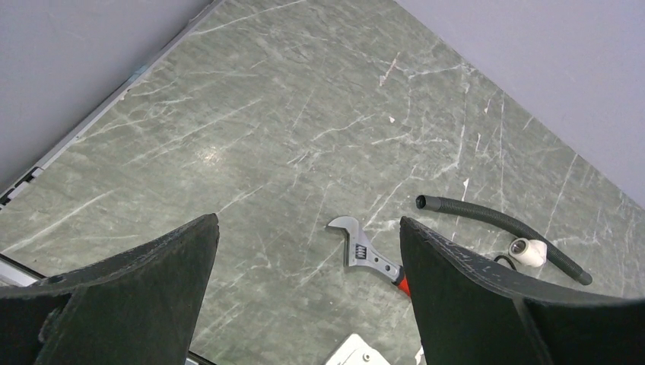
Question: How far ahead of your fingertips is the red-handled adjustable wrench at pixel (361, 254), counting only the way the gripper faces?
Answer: 127 millimetres

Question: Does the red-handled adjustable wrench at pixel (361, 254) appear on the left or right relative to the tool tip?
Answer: Right

